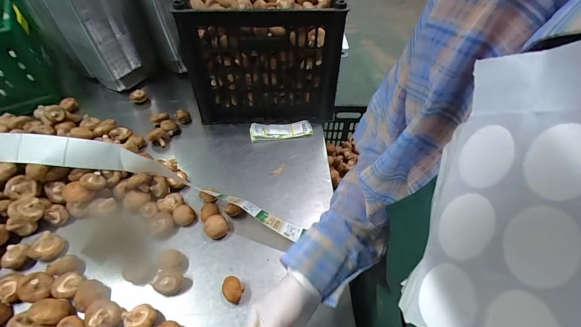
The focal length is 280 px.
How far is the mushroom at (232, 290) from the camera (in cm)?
47.9
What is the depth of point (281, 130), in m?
0.735
